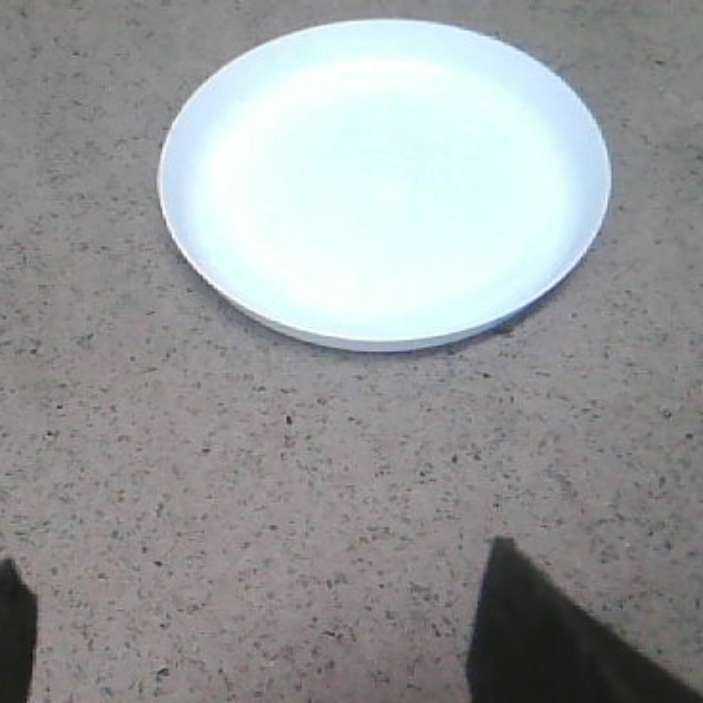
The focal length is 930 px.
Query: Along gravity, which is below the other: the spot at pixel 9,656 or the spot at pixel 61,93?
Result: The spot at pixel 61,93
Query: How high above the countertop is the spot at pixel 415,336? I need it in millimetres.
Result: 18 millimeters
